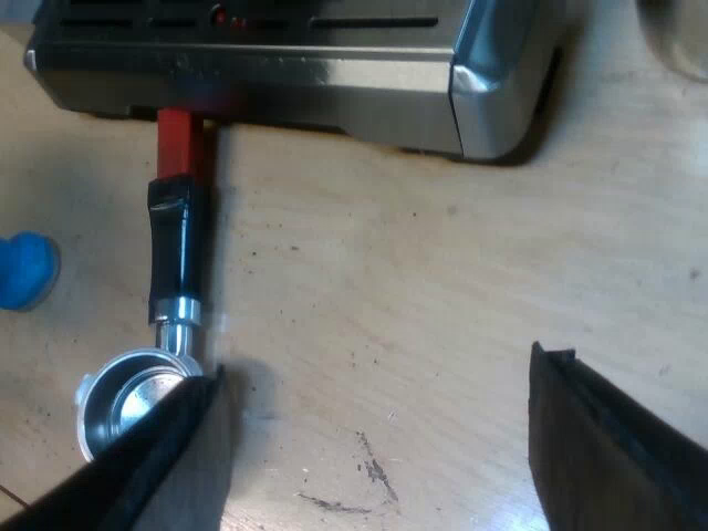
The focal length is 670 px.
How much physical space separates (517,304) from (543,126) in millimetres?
85

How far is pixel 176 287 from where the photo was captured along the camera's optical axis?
13.45 inches

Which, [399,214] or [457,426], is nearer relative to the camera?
[457,426]

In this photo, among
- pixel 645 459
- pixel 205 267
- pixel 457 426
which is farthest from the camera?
pixel 205 267

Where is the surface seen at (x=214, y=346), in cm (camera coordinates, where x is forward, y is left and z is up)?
(34.6, 7.7, -3.5)

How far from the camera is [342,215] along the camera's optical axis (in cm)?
33.9

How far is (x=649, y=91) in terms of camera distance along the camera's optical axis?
0.29m

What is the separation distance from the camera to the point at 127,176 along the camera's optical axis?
1.392 ft

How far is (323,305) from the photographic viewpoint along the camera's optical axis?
32.5cm

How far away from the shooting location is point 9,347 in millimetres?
414

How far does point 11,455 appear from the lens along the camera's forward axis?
0.38 metres

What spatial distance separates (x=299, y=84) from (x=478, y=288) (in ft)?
0.41

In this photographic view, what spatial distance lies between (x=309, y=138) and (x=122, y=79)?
4.39 inches

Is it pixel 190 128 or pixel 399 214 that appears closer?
pixel 399 214

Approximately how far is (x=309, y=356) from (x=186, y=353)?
0.07 meters

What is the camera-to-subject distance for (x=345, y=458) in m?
0.29

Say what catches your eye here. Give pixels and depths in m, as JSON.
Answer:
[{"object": "blue tamper", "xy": [24, 269], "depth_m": 0.409}]

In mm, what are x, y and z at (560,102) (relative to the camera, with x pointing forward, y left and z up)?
(307, -89, 79)
